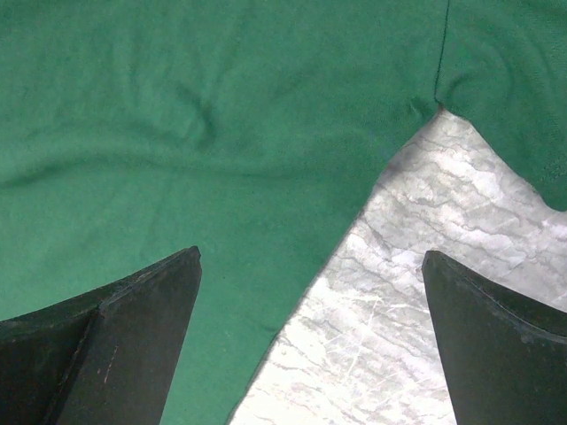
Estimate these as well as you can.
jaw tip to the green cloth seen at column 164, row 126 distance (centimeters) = 13
